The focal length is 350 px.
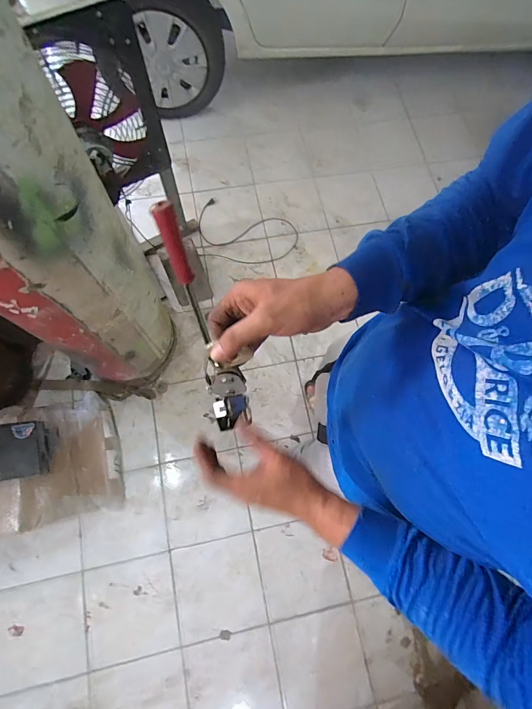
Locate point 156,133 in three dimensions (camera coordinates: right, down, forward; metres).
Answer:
(-0.378, -0.767, 1.214)

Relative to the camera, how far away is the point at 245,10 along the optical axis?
1.695 m

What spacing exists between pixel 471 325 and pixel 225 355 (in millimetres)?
216

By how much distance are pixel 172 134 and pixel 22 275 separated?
1809 millimetres

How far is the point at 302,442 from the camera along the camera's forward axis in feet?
4.712

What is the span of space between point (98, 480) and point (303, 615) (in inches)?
35.17

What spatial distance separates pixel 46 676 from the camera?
1232 mm

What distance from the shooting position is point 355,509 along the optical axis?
1.297ft

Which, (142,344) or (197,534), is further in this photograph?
(197,534)

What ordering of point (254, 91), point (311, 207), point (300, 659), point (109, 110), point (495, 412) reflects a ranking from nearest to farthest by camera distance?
point (495, 412) < point (109, 110) < point (300, 659) < point (311, 207) < point (254, 91)

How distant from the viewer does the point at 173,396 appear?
1501 millimetres

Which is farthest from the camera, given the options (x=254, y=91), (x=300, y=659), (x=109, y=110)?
(x=254, y=91)

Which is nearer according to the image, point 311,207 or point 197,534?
point 197,534

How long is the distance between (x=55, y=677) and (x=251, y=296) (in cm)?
165.8

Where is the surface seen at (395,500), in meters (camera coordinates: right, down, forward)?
(0.154, 0.173, 0.416)

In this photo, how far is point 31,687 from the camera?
1215 millimetres

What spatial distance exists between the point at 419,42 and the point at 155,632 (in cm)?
295.0

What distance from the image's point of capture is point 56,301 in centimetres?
74.7

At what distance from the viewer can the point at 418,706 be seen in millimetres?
1217

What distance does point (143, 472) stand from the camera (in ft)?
4.598

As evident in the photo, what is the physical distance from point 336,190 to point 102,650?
233.9 cm

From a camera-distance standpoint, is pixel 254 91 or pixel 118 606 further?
pixel 254 91

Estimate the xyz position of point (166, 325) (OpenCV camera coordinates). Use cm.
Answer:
(-41.5, -12.2, 146.6)
